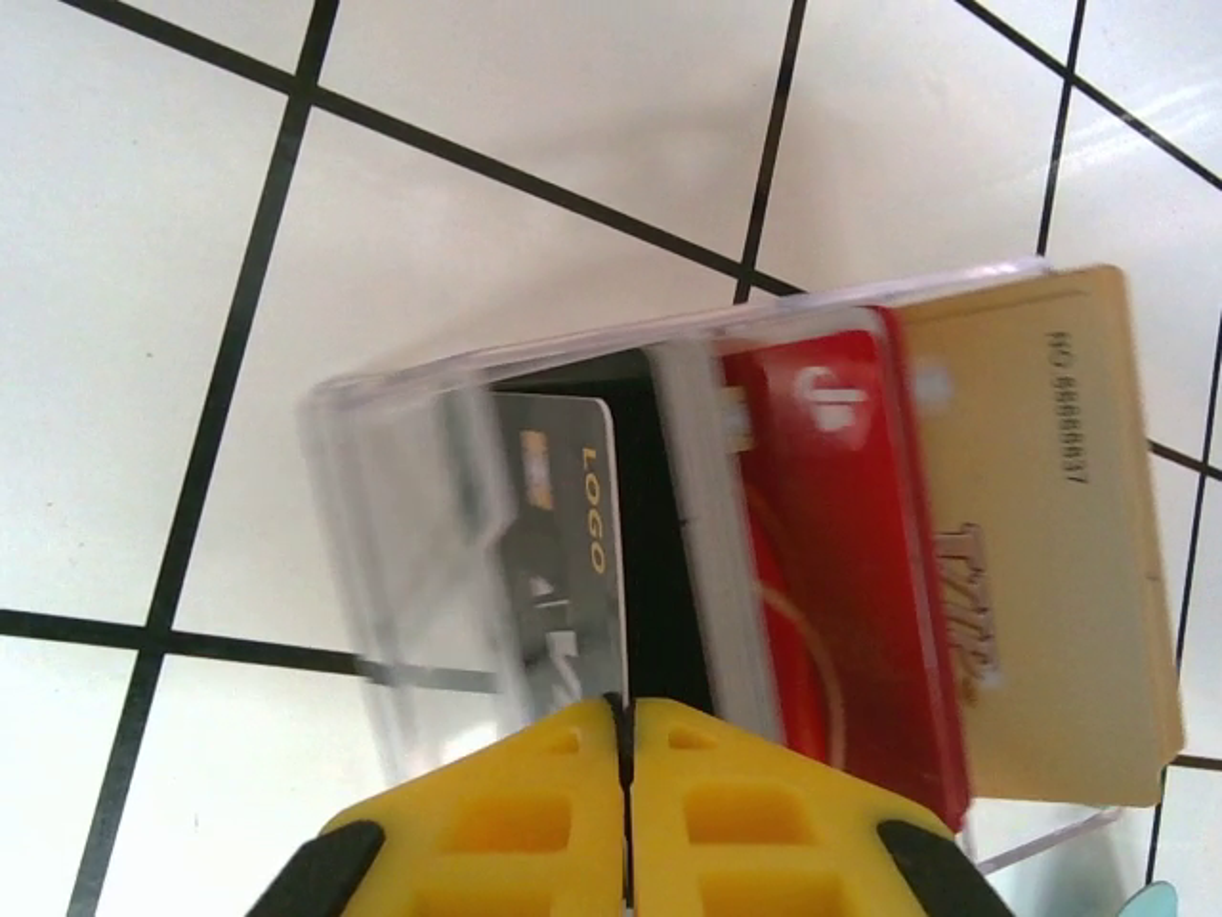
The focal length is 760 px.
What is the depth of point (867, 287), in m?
0.19
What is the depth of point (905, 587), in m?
0.11
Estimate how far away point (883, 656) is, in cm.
11.6
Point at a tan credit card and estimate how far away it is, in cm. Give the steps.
Pixel: (1024, 373)
Endpoints: (1010, 285), (1089, 802)
Apparent size = √((1089 - 1010)² + (802 - 285)²) = 523 px
True size ≈ 9.1 cm
Distance from the camera = focal length × true size / apparent size = 760 × 9.1 / 523 = 13.2 cm
